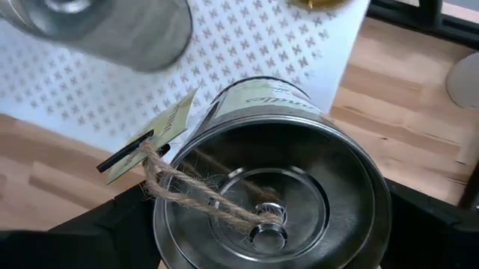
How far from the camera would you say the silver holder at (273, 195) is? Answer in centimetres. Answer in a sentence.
The camera is 8 centimetres from the silver holder at (273, 195).
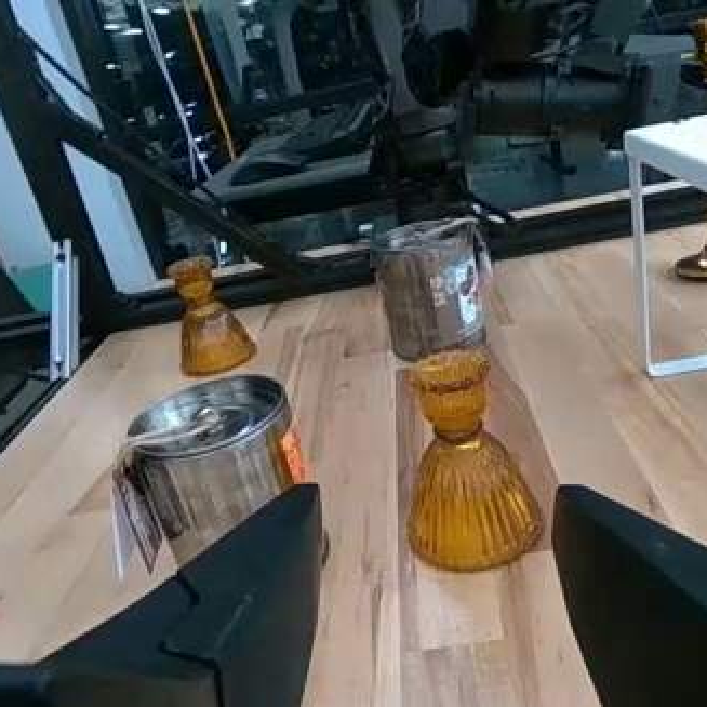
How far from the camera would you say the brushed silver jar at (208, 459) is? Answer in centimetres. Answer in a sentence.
The camera is 31 centimetres from the brushed silver jar at (208, 459).
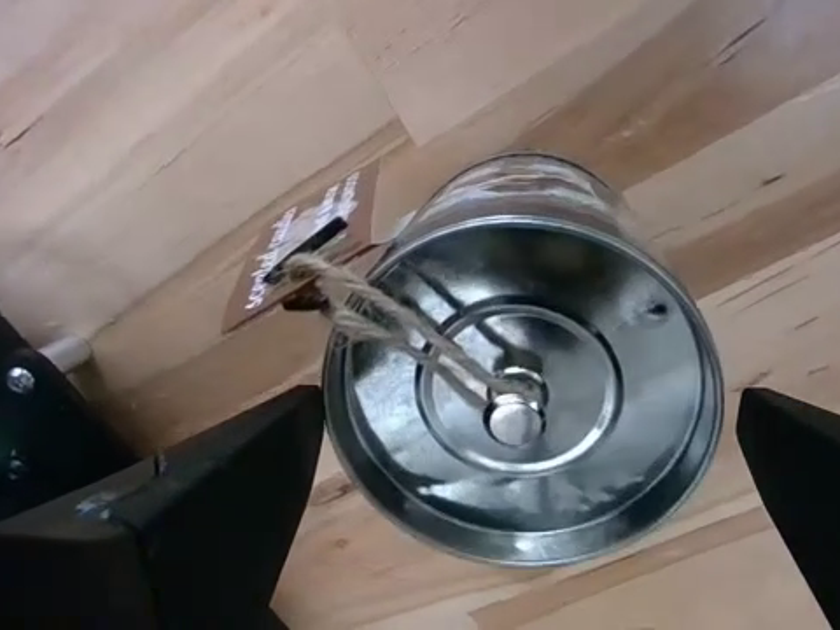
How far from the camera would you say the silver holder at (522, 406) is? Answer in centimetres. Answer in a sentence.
The camera is 10 centimetres from the silver holder at (522, 406).
